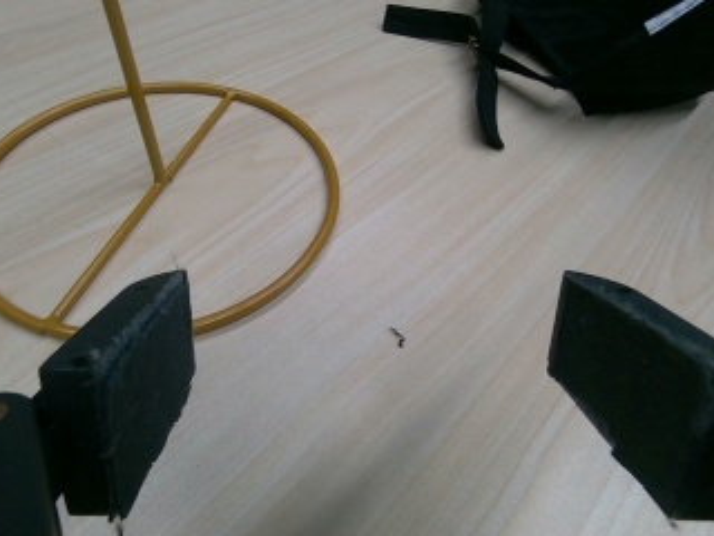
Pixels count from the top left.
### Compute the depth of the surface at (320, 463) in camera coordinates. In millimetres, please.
149 millimetres

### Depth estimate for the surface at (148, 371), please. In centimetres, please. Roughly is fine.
7 centimetres

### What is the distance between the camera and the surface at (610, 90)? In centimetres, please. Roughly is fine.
27 centimetres

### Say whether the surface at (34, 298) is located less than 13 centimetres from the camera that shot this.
no

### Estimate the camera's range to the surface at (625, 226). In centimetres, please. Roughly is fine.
23 centimetres

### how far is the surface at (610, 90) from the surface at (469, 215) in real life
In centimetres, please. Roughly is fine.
13 centimetres

